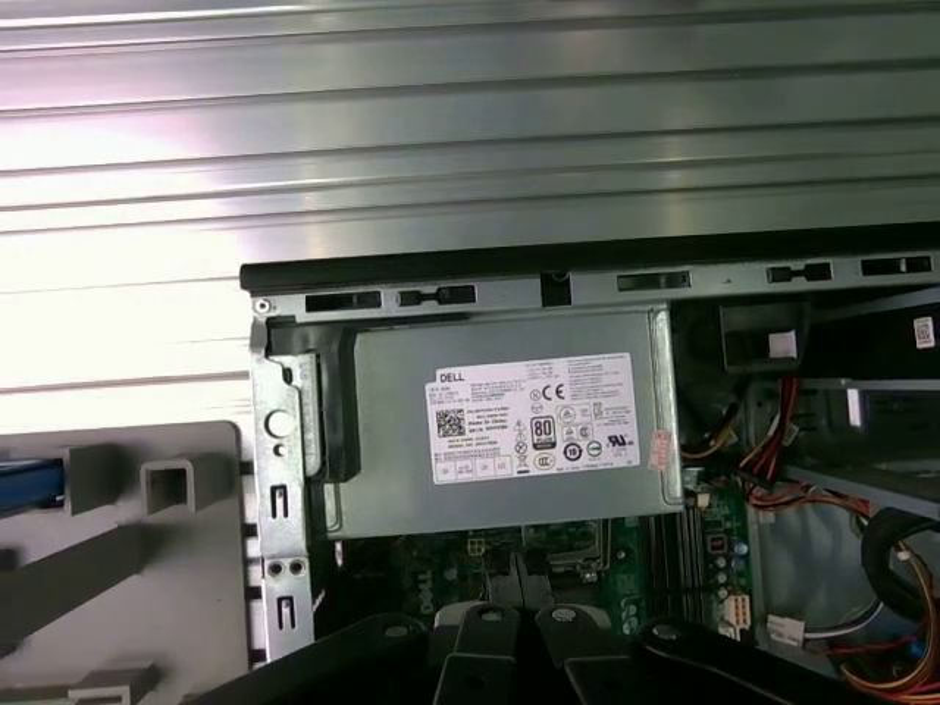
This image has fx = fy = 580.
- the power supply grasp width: 8 centimetres
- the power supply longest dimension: 11 centimetres
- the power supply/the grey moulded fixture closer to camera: The power supply
